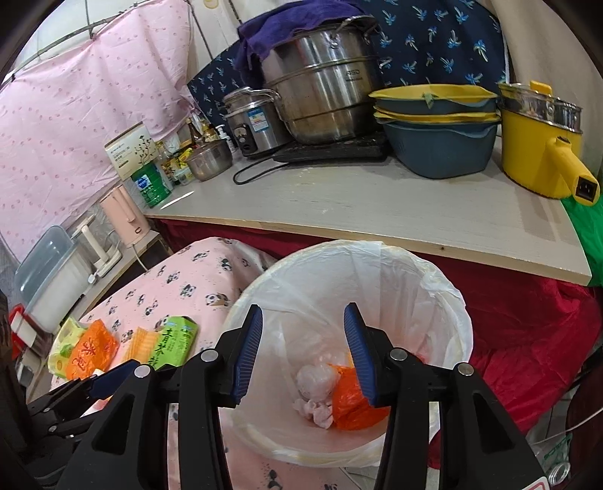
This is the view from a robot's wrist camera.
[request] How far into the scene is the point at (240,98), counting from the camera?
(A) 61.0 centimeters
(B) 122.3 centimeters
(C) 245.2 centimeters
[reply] A
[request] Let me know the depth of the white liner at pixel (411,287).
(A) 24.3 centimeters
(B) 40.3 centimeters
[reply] A
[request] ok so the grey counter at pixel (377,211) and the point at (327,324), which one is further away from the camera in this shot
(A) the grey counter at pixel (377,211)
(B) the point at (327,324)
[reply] B
